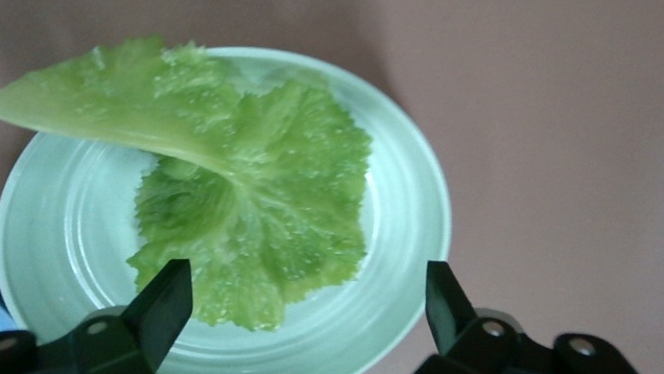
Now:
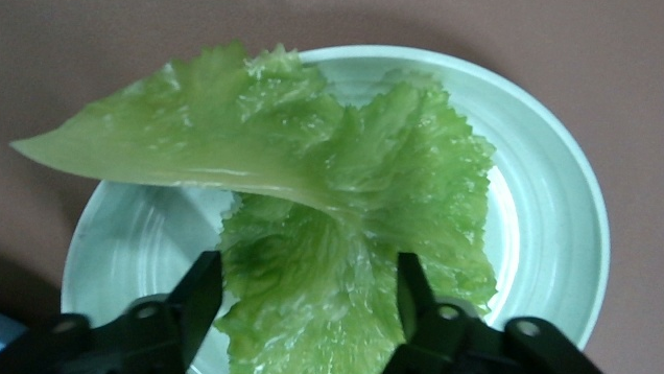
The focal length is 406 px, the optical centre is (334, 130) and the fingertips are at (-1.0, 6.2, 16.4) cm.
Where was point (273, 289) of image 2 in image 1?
[178, 236]
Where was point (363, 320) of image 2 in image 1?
[253, 267]
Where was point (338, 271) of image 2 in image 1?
[230, 223]
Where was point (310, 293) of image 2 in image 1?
[205, 239]
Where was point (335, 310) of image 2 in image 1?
[225, 254]
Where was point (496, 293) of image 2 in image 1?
[365, 254]
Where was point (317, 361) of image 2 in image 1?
[214, 300]
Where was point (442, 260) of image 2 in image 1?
[319, 224]
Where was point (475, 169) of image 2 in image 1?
[356, 155]
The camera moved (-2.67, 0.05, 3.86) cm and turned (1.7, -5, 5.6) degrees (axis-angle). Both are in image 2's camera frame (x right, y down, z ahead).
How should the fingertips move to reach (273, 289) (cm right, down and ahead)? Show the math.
In image 1: (178, 236)
Lens distortion: small
Without the rotation = (178, 236) rotated by (-1.7, 5, -5.6) degrees = (228, 259)
Shift in x = 228 - 273 = -45 px
Pixels from centre = 228 - 334 = -106 px
Depth = (focal length * move right - pixels from centre * move ahead) / shift = (406 * (-2.67) - (-106) * 3.86) / (-45) = (-1084.02 - (-409.16)) / (-45) = -674.86 / (-45) = 15.0 cm
Right of the camera = (x - centre x) * depth / focal length = (273 - 334) * 15.0 / 406 = -2.3 cm
Down from the camera = (y - centre y) * depth / focal length = (289 - 130) * 15.0 / 406 = 5.9 cm
From the fingertips = (right, down, depth) - fingertips = (-2.3, 5.9, 15.0) - (-1.0, 6.2, 16.4) = (-1.3, -0.3, -1.4) cm
If I closed now, would that point be between the fingertips? yes
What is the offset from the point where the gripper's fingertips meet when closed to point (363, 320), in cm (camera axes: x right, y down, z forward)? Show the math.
In image 1: (253, 267)
Lens distortion: small
Without the rotation = (253, 267) rotated by (-1.7, 5, -5.6) degrees = (303, 284)
Shift in x = 303 - 363 = -60 px
Pixels from centre = 303 - 334 = -31 px
Depth = (focal length * move right - pixels from centre * move ahead) / shift = (406 * (-2.67) - (-31) * 3.86) / (-60) = (-1084.02 - (-119.66)) / (-60) = -964.36 / (-60) = 16.1 cm
Right of the camera = (x - centre x) * depth / focal length = (363 - 334) * 16.1 / 406 = 1.2 cm
Down from the camera = (y - centre y) * depth / focal length = (320 - 130) * 16.1 / 406 = 7.5 cm
From the fingertips = (right, down, depth) - fingertips = (1.2, 7.5, 16.1) - (-1.0, 6.2, 16.4) = (2.2, 1.3, -0.3) cm
If I closed now, would that point be between the fingertips? maybe
